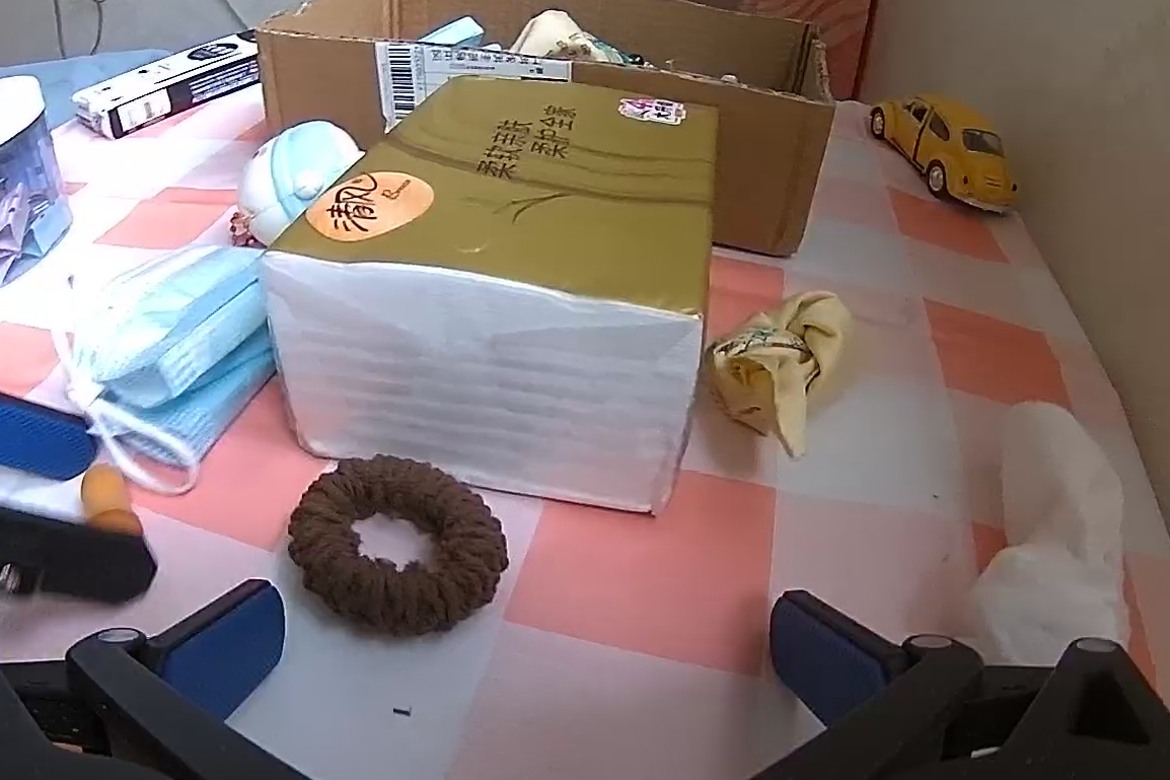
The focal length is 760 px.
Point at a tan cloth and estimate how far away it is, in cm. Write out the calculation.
Location: (784, 357)
Endpoints: (725, 337), (829, 382)
Size in the image = √((829 − 725)² + (382 − 337)²) = 113 px
Real size ≈ 3.1 cm
Depth = focal length × real size / size in the image = 760 × 3.1 / 113 = 20.8 cm
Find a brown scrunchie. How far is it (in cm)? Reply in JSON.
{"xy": [417, 599], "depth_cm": 14.5}
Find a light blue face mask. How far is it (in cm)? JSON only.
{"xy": [163, 357], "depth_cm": 17.3}
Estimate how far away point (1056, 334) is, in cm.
24.8
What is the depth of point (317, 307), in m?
0.155
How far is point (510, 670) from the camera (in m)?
0.146
